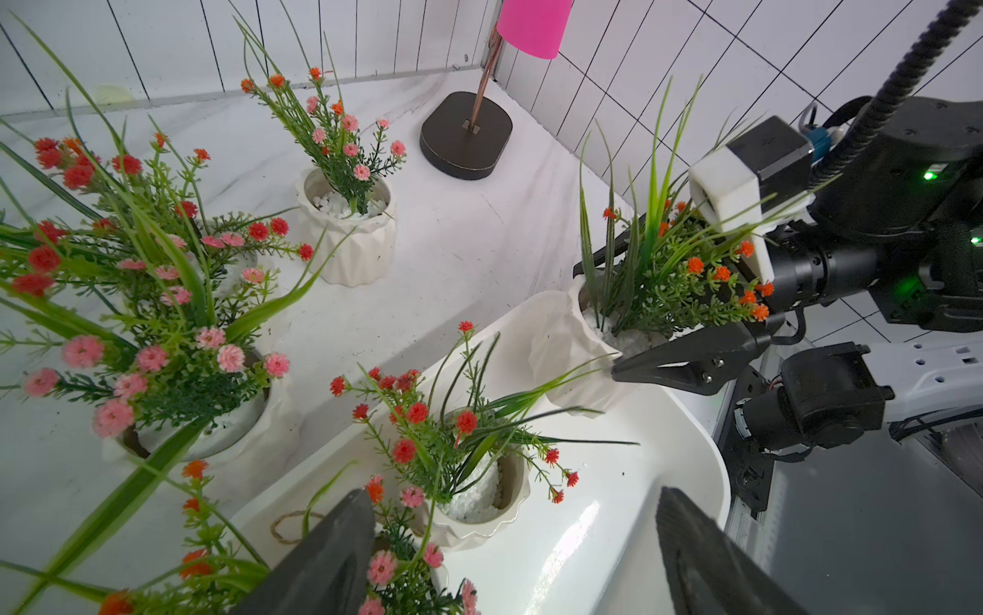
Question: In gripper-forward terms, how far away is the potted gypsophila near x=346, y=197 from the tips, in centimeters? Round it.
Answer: about 25 centimeters

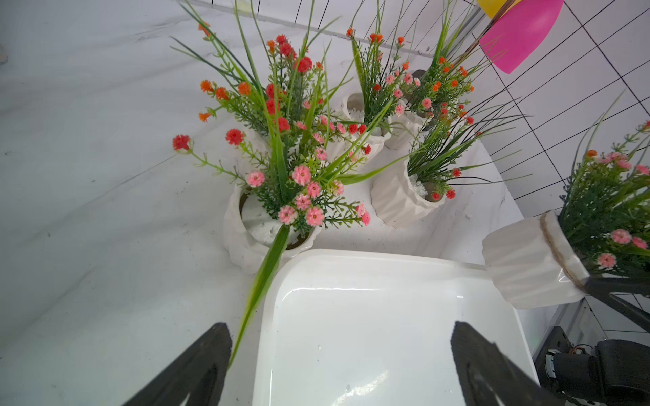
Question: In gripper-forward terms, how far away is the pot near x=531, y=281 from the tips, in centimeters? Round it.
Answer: about 12 centimeters

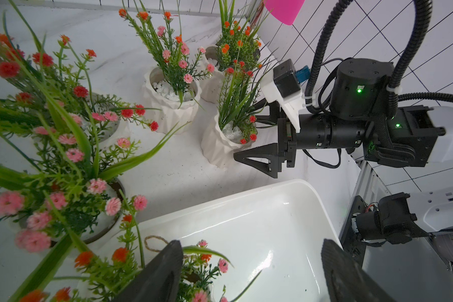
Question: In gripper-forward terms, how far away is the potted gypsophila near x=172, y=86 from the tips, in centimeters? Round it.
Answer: about 21 centimeters

